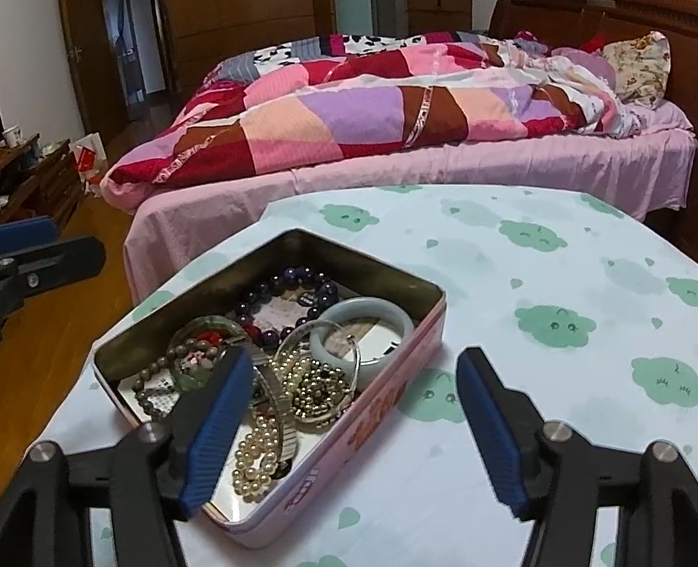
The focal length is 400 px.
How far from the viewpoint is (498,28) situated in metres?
2.214

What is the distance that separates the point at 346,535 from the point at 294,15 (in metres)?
3.369

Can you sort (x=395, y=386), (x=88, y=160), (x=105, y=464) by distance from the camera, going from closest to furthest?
(x=105, y=464), (x=395, y=386), (x=88, y=160)

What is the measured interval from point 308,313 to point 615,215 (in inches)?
13.93

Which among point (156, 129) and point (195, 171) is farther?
point (156, 129)

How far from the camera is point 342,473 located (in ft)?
0.676

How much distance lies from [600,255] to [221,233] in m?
0.763

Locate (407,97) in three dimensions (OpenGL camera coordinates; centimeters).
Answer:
(15.2, 47.8, -93.2)

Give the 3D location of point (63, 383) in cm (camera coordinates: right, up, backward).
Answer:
(-89.4, -33.5, -98.3)

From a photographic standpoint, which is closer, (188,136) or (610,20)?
(188,136)

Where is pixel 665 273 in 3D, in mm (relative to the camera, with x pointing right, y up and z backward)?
(305, 2, -292)

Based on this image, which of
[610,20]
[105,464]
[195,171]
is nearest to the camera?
[105,464]

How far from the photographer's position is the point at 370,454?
0.706ft

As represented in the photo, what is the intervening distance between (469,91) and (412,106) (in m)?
0.229

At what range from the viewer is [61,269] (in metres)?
0.123

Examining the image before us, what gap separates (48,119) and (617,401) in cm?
317.6

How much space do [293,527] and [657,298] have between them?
335mm

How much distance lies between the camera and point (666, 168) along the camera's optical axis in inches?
40.06

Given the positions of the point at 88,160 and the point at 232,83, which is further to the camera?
the point at 88,160

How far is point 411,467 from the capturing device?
0.676ft

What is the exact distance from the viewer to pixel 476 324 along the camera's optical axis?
0.944ft

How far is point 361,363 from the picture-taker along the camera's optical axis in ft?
0.810

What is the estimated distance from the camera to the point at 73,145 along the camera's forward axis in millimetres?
2219
